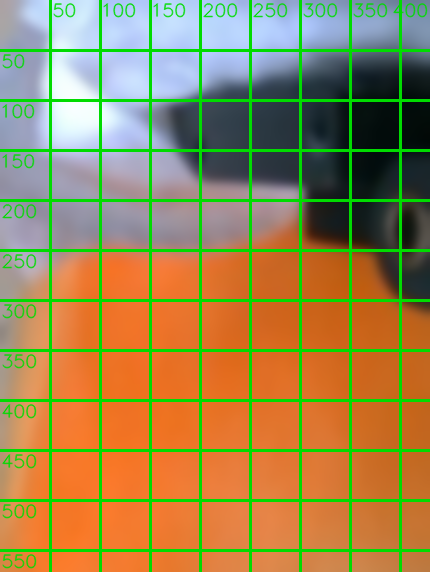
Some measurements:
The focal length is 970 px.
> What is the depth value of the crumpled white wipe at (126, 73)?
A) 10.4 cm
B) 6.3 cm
A
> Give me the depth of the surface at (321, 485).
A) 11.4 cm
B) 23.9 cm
A
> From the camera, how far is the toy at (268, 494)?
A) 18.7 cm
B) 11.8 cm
B
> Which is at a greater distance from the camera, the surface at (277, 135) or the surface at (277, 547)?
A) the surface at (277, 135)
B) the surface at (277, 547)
B
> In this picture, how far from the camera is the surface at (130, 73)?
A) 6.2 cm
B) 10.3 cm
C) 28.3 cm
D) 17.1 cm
B
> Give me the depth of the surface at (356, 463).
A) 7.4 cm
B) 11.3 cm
B
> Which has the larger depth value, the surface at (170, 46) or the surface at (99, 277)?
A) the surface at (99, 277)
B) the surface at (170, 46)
A
